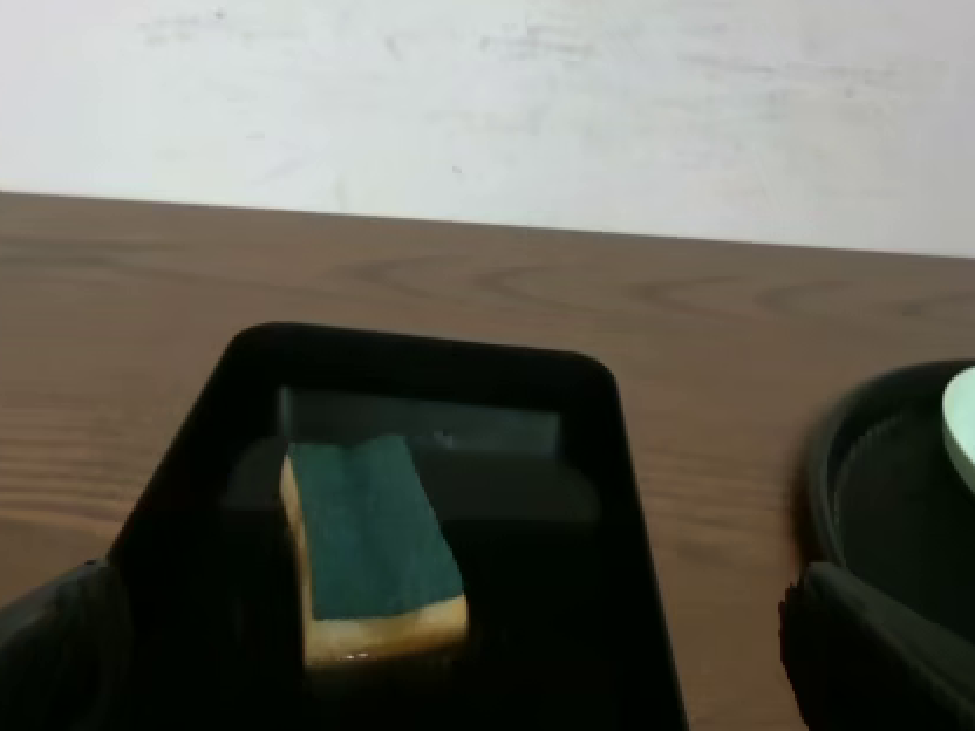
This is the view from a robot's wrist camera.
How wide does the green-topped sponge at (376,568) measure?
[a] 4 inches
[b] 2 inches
b
